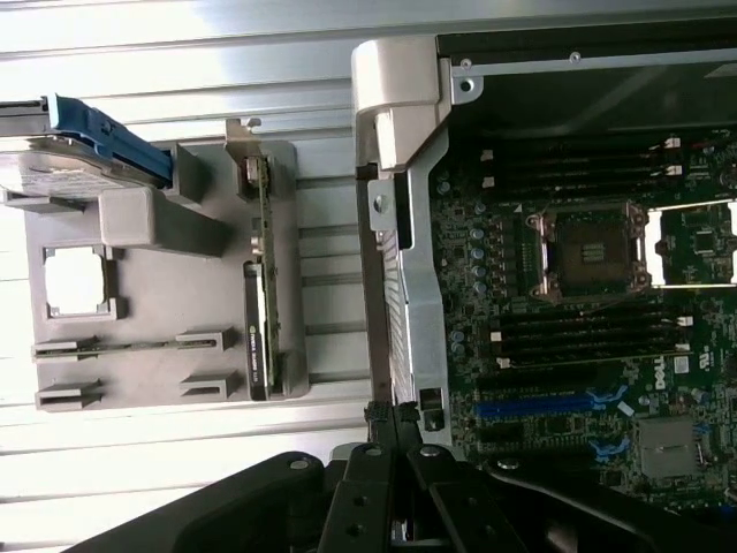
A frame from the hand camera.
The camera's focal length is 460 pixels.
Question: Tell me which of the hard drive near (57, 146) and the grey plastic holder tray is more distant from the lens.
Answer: the grey plastic holder tray

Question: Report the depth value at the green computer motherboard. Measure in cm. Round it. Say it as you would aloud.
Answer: thirty-five centimetres

